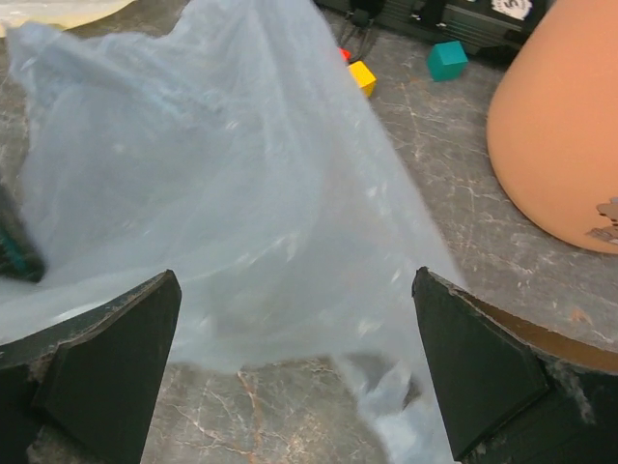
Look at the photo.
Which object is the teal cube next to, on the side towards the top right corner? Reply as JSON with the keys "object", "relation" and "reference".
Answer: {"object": "teal cube", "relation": "next to", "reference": "black object"}
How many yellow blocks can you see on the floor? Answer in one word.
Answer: One
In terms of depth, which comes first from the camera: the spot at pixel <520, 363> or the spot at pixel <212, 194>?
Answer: spot at pixel <520, 363>
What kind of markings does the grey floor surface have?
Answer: Cracks and rusty-brown veins
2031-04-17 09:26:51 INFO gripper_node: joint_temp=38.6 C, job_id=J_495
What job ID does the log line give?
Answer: The job ID in the log line is J_495.
